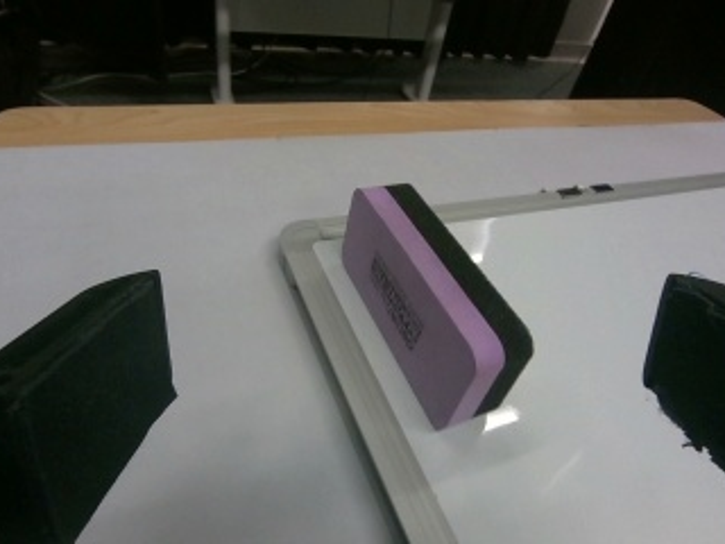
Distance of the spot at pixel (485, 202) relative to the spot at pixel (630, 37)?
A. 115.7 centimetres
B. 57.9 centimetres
A
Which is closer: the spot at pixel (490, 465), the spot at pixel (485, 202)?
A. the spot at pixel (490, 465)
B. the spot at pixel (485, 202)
A
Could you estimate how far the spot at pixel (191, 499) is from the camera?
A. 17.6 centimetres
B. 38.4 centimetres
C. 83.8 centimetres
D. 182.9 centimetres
A
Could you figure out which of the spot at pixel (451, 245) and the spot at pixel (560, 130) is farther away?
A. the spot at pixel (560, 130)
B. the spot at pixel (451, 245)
A
